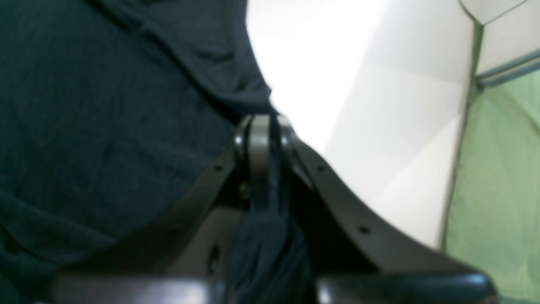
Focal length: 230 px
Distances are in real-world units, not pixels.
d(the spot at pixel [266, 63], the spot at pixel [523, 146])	14.4 in
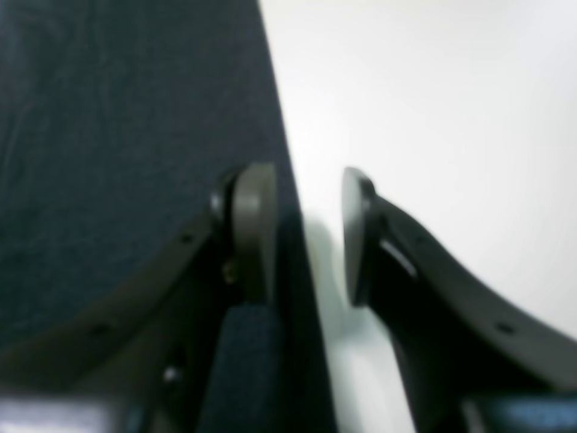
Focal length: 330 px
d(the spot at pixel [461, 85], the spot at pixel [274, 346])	5.6 in
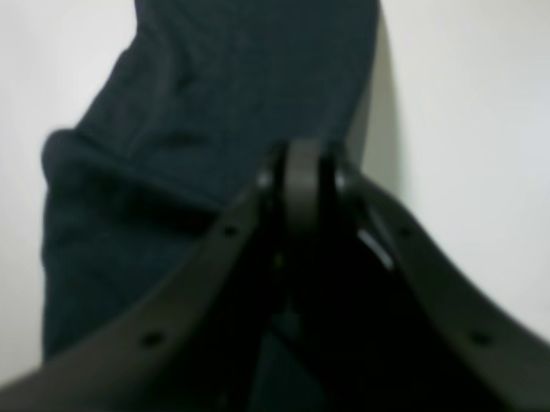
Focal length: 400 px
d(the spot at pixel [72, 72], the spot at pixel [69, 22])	1.4 in
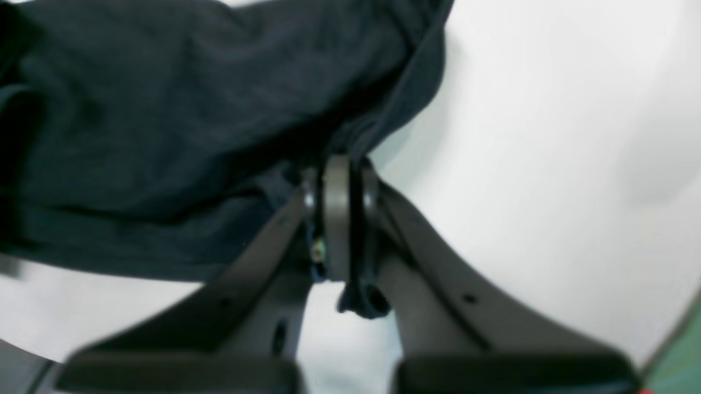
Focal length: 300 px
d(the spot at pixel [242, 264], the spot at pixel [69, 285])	6.7 in
